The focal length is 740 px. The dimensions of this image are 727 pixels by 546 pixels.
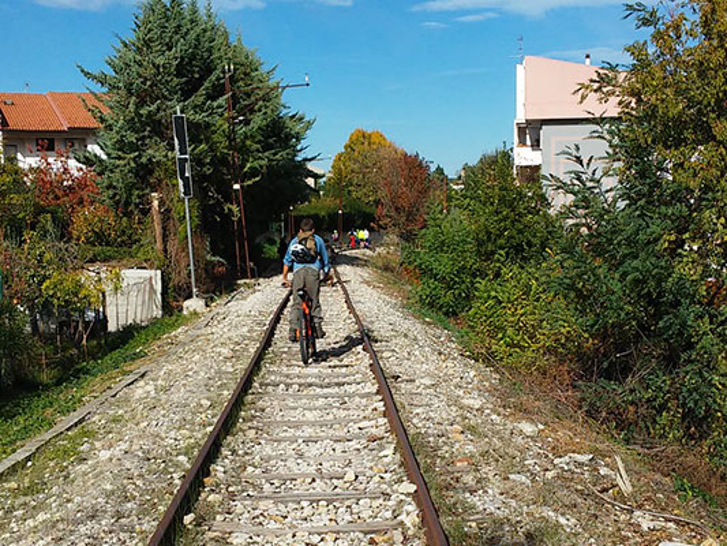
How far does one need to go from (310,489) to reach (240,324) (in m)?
8.59

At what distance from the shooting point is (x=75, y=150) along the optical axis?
26160 mm

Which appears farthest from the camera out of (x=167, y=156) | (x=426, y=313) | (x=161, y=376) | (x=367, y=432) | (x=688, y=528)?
(x=167, y=156)

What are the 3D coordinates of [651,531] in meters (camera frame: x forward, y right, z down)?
(5.45, 2.11, 1.89)

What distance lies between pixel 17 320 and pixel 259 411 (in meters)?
5.39

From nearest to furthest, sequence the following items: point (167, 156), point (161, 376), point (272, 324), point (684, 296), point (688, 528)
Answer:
1. point (688, 528)
2. point (684, 296)
3. point (161, 376)
4. point (272, 324)
5. point (167, 156)

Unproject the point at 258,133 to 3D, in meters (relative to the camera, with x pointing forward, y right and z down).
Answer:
(28.91, -4.11, -5.46)

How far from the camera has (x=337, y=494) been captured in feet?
19.3

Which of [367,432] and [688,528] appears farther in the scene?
[367,432]

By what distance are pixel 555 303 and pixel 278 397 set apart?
4.16 metres

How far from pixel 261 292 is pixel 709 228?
13.7 metres

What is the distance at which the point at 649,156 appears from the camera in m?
9.67

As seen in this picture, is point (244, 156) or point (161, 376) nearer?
point (161, 376)

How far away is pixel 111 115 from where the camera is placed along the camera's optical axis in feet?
82.7

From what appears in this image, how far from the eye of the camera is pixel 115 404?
30.4 feet

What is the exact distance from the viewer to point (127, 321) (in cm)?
1712

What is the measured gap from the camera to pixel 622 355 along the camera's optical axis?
1007 centimetres

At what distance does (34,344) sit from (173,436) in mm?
5586

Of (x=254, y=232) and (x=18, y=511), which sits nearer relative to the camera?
(x=18, y=511)

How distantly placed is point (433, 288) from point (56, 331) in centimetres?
884

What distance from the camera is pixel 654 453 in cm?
834

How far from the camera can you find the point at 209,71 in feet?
91.2

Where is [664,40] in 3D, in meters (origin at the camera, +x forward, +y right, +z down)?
(9.56, 3.87, -2.99)
